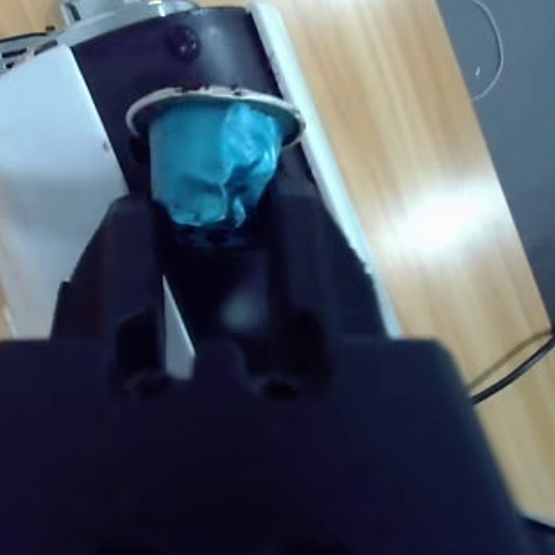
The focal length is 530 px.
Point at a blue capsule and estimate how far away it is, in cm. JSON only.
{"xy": [212, 170], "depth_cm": 9.9}
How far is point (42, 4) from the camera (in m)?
0.329
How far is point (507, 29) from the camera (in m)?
1.648
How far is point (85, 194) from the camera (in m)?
0.122
